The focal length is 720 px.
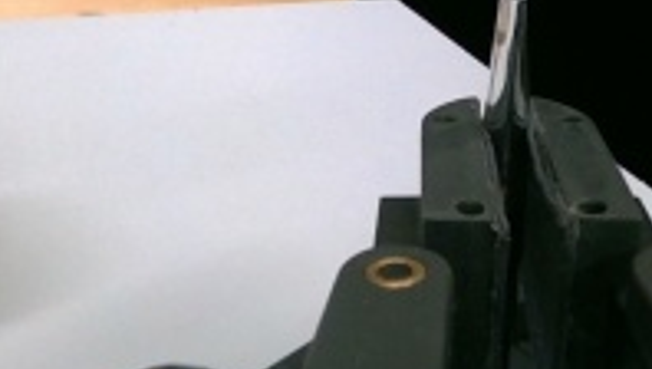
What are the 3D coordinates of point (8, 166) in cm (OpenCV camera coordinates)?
(-13.9, -0.9, 34.0)

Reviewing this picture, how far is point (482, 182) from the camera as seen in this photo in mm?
85

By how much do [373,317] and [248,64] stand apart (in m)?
0.410

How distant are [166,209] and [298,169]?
0.254ft

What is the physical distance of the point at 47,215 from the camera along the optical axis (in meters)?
0.322

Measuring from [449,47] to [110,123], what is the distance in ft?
0.960

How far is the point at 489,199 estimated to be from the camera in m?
0.082

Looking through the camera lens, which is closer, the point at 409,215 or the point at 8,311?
the point at 409,215

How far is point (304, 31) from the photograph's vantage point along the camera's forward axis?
0.522 meters

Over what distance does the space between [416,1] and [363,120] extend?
122.7 cm

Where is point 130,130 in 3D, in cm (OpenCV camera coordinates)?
(-9.8, -2.9, 38.1)

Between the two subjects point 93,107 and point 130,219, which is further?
point 93,107

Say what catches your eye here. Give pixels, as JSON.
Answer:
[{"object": "thin makeup brush", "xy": [508, 34]}]

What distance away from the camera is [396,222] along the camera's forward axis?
0.298 ft

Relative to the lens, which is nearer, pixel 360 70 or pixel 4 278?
pixel 4 278

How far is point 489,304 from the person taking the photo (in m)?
0.081

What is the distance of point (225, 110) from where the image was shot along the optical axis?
1.369 feet

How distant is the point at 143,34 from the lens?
45.8cm
